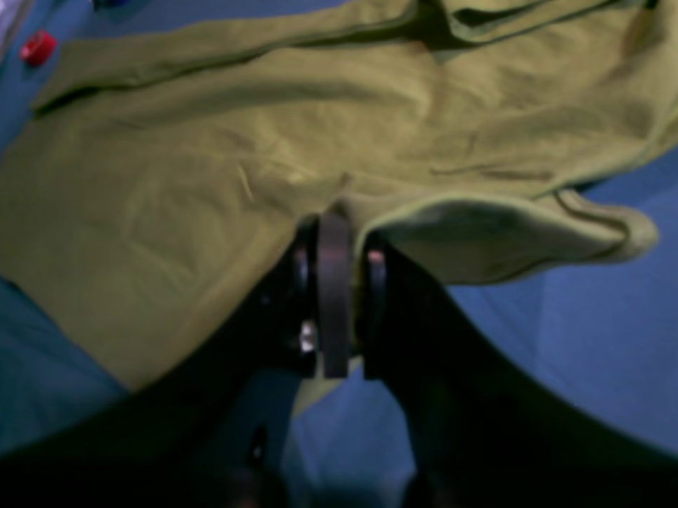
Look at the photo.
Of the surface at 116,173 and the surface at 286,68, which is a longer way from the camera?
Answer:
The surface at 116,173
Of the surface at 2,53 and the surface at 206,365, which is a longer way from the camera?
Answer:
The surface at 2,53
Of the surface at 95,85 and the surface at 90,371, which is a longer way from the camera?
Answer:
The surface at 95,85
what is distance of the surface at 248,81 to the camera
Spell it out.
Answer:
Two hundred eighty-two millimetres
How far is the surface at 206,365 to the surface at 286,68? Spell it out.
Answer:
Two hundred fifty-seven millimetres
